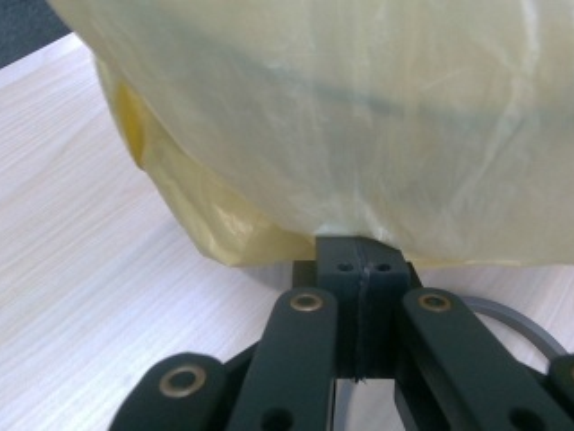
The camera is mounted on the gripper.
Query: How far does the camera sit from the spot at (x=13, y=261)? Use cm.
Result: 30.6 cm.
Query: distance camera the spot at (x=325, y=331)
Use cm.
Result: 6.5 cm.
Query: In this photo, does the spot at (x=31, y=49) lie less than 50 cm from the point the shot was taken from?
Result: No.
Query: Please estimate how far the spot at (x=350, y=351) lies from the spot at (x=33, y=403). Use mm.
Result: 279 mm.
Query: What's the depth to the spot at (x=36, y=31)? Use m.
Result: 1.215 m.
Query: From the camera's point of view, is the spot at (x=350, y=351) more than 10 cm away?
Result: No.
